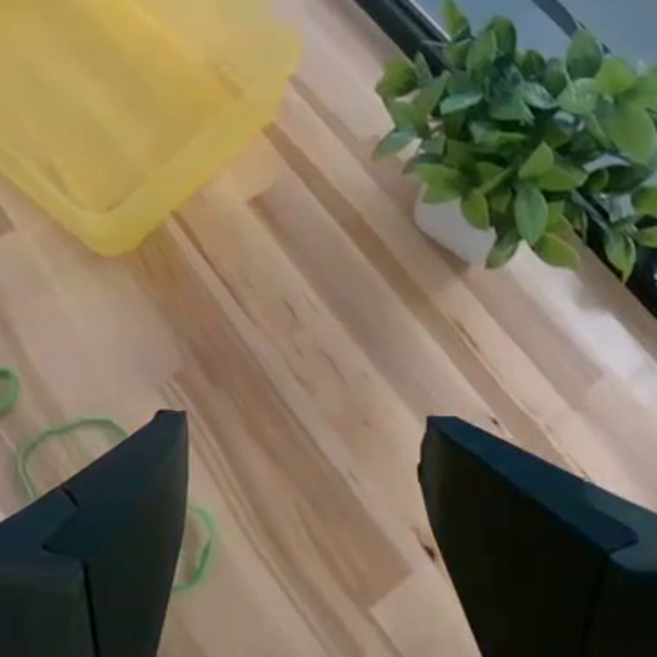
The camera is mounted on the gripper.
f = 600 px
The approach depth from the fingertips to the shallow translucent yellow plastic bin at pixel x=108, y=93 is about 14 inches.
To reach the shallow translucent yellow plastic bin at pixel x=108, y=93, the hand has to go left.
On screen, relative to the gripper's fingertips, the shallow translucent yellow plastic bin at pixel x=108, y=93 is higher.
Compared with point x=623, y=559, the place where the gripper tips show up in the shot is higher.
